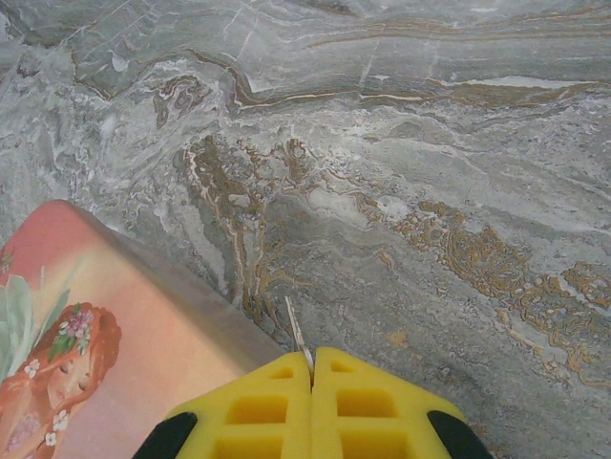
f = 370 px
point x=373, y=361 distance from lens: 17.0 cm
point x=359, y=189 distance from lens: 20.5 cm
point x=457, y=197 distance from lens: 18.5 cm
point x=270, y=22 distance from lens: 28.3 cm
point x=463, y=409 distance from lens: 15.2 cm
point x=363, y=303 distance from lens: 18.1 cm
estimated depth of point x=476, y=324: 16.1 cm
